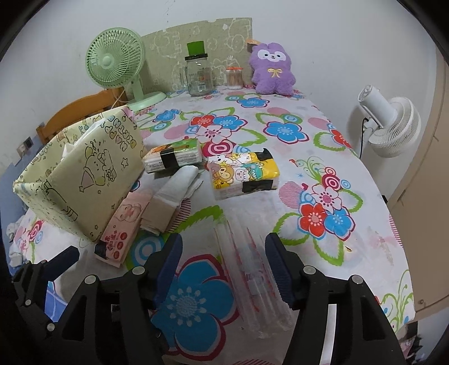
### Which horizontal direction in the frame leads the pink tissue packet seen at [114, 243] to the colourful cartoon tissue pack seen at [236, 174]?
right

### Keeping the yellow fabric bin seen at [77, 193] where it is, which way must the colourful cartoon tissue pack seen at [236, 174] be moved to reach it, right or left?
left

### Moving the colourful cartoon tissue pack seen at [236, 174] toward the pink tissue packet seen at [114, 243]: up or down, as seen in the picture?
down

